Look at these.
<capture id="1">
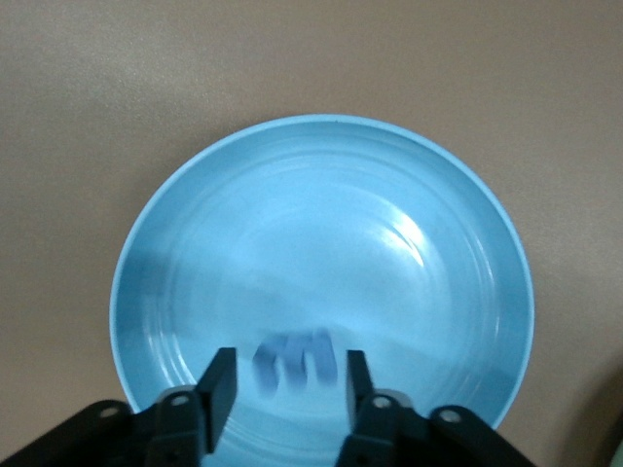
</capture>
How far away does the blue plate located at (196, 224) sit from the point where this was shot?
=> Approximately 18 centimetres.
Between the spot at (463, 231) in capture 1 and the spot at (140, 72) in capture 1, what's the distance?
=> Approximately 17 centimetres.
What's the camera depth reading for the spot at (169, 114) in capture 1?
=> Approximately 18 centimetres.
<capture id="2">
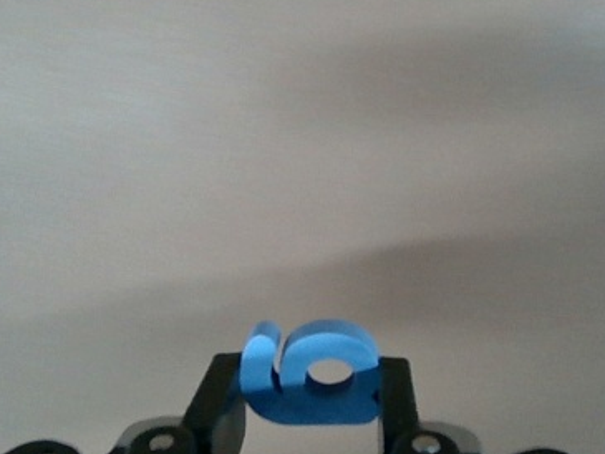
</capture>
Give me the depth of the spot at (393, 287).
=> Approximately 24 centimetres.
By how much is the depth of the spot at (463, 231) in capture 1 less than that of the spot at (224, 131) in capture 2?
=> 5 centimetres.
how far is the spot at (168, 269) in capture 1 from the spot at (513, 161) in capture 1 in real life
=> Approximately 18 centimetres.
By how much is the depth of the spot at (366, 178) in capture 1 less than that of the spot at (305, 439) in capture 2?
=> 8 centimetres.
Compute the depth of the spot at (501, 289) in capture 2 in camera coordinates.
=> Approximately 24 centimetres.
